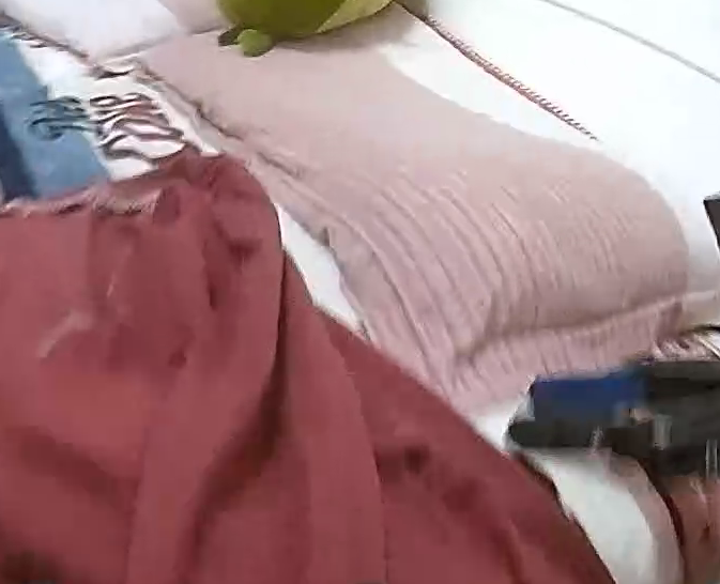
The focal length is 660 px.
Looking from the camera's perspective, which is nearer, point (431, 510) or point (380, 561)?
point (380, 561)

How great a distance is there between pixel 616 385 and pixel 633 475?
8.0cm

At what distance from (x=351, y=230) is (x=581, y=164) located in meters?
0.227

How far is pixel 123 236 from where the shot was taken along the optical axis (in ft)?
1.234

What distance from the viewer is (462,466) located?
0.981 feet

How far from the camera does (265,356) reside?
0.268m

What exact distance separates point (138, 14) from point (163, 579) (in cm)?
91.2

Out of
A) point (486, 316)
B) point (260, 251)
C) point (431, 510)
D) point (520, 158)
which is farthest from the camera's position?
point (520, 158)

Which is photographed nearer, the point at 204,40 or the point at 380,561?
the point at 380,561

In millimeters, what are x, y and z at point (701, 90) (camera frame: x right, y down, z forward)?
(408, -251, 676)

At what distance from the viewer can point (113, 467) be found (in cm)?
20.3

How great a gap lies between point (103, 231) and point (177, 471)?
9.18 inches

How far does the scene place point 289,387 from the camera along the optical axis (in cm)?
28.1

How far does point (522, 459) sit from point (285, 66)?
534 mm

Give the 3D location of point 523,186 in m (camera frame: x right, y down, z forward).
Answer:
(0.124, -0.081, 0.480)

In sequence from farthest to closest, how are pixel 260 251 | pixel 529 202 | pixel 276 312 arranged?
pixel 529 202 → pixel 260 251 → pixel 276 312

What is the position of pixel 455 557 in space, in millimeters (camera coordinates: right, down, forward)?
(40, 99, 236)

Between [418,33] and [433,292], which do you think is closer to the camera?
[433,292]

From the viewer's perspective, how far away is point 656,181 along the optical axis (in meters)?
0.722

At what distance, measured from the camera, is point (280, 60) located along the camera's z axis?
2.397 feet

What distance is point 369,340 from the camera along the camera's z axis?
40.2 cm

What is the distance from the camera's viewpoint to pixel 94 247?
1.217ft

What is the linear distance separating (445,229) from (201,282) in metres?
0.178
